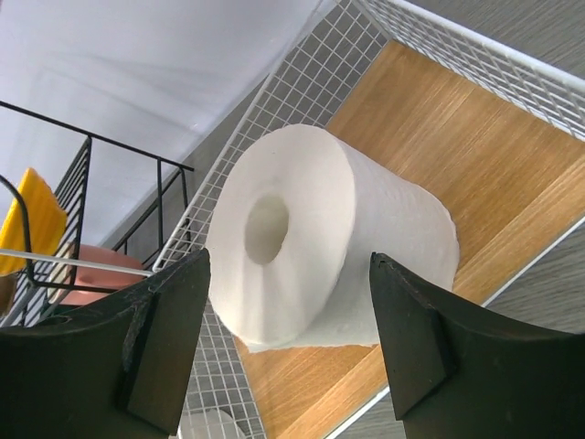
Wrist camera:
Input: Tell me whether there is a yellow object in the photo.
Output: Yes, there is.
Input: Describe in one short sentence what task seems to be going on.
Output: The gripper seems to be picking up a paper roll from a basket or placing it there.
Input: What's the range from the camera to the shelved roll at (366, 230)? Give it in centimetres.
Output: 14.6cm
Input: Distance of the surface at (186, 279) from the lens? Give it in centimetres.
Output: 12.1cm
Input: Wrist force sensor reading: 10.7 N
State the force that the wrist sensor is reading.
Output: 10.7 N
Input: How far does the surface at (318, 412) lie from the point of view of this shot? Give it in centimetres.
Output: 25.3cm
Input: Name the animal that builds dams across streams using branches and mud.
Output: The beaver
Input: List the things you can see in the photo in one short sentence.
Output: A white paper roll, a mesh-sided basket with a wooden base, a black wire rack holding a yellow item and a pinkish item, and two black gripper fingers.
